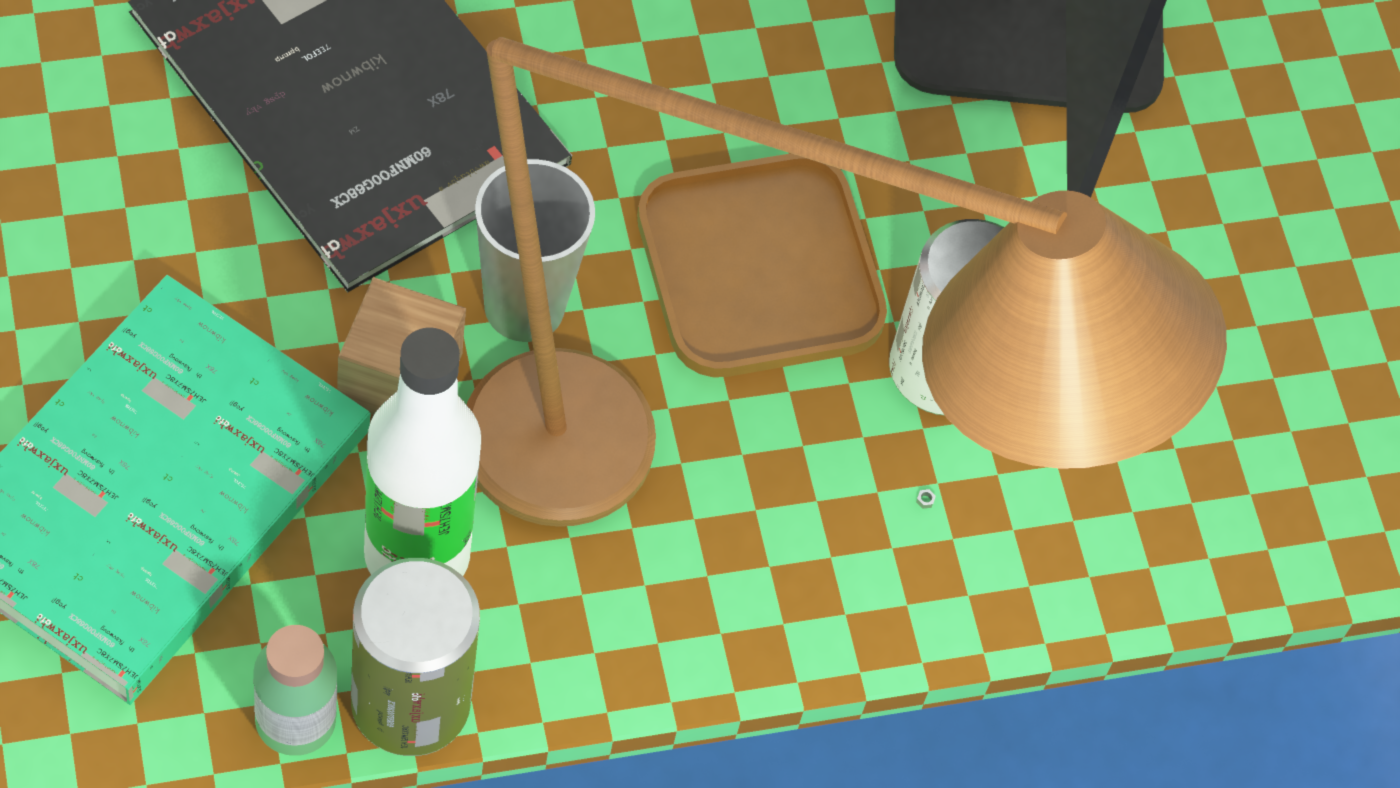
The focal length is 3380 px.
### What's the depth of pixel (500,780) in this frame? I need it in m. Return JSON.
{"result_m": 2.53}

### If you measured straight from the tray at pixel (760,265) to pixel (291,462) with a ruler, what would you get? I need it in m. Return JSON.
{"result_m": 0.31}

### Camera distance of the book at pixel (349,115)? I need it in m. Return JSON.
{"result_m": 2.03}

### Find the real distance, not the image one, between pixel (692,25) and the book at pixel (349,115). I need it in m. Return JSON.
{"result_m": 0.23}

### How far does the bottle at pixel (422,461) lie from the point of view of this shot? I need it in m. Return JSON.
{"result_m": 1.77}

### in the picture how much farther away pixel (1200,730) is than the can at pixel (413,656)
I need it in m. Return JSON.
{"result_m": 0.86}

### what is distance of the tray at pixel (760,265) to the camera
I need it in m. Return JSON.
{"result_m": 2.02}

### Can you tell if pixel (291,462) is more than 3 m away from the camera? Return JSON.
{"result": false}

